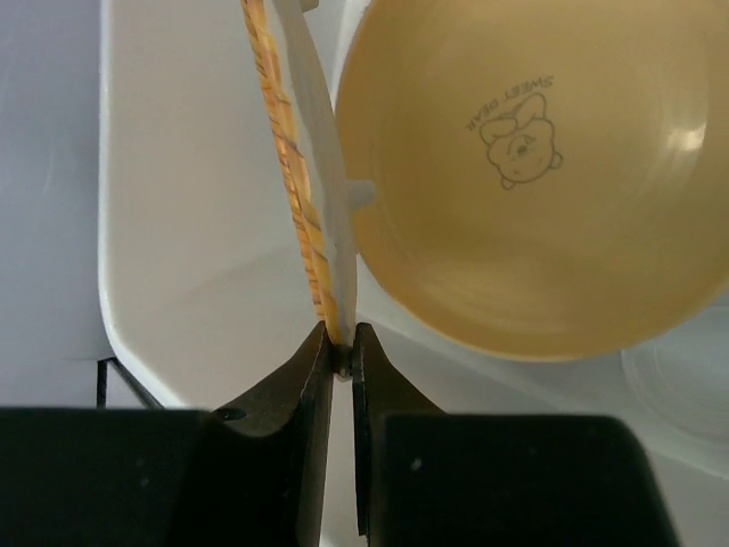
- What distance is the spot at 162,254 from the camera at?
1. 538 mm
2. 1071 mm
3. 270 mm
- 3. 270 mm
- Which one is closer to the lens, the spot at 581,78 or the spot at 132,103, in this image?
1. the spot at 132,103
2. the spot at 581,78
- 2. the spot at 581,78
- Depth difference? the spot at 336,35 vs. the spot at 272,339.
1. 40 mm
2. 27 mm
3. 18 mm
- 1. 40 mm
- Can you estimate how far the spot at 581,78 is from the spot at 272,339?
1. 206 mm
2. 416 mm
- 1. 206 mm
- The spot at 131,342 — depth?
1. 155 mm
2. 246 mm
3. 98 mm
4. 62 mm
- 2. 246 mm
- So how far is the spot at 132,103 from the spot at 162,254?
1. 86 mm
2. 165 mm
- 1. 86 mm
